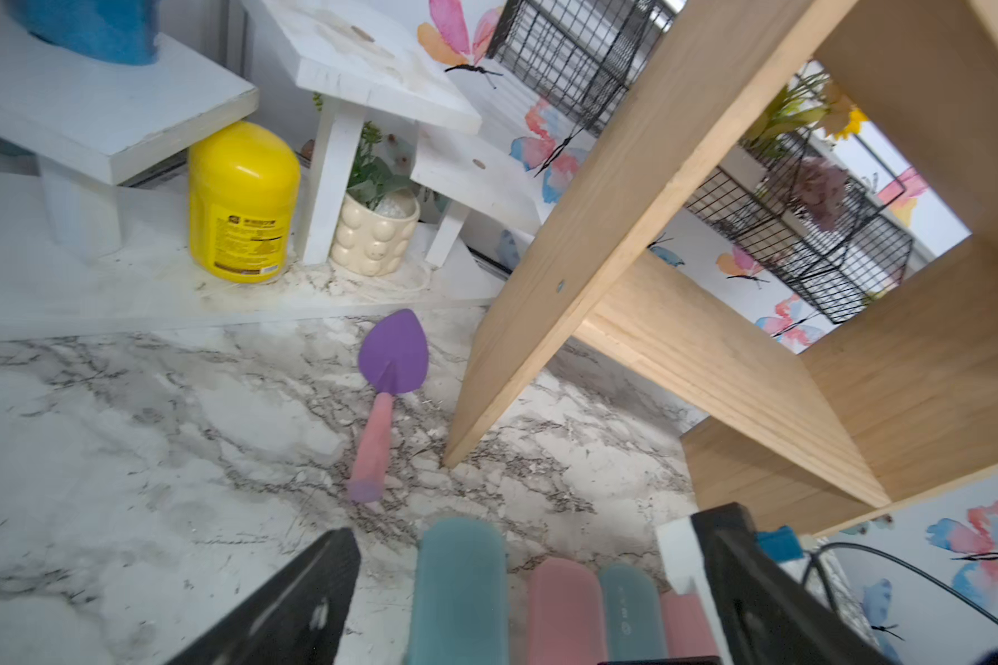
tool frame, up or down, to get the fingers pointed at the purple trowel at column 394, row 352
Down.
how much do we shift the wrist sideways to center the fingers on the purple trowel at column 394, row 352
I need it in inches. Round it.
Left: 6 inches.
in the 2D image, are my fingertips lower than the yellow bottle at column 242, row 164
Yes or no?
Yes.
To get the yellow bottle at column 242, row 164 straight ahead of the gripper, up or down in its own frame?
Up.
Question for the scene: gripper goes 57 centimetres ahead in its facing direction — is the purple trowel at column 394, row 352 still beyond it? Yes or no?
No.
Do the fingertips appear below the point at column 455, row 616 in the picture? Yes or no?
No.
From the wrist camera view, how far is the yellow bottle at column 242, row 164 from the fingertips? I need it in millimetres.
338 millimetres.
